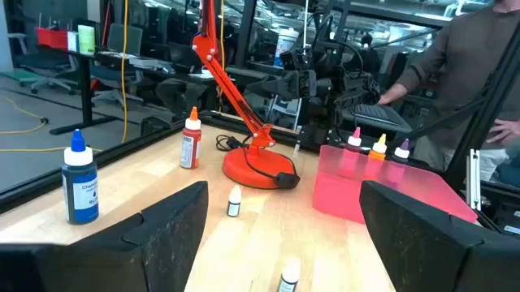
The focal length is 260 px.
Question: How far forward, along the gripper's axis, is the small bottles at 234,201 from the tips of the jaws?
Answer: 25 centimetres

